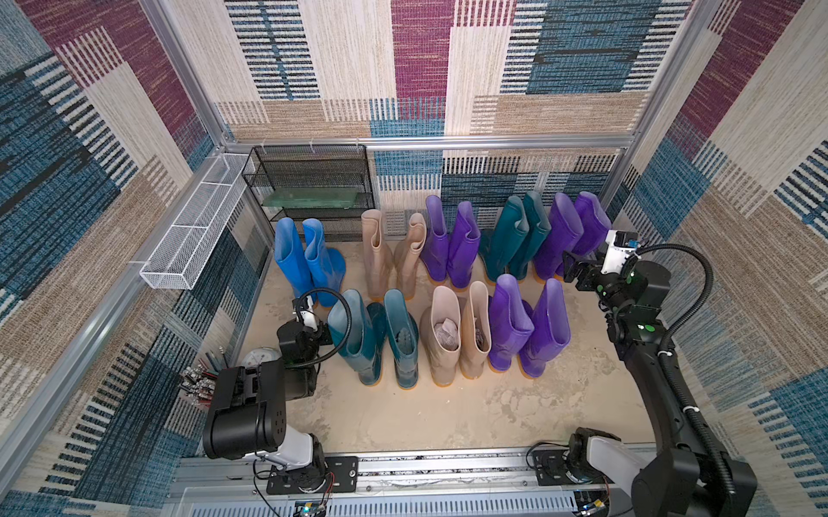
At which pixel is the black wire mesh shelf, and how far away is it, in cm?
(332, 185), 109.6 cm
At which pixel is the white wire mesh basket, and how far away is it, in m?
(177, 261), 0.712 m
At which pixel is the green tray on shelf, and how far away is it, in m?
(283, 197), 0.997 m
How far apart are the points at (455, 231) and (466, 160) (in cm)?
24.8
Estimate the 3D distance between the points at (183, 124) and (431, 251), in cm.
71.0
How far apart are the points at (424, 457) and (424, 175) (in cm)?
81.4
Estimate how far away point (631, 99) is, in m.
0.893
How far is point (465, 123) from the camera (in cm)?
93.7
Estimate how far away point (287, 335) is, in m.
0.721
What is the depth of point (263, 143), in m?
0.931
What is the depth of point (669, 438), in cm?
43.4
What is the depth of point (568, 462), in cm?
73.2
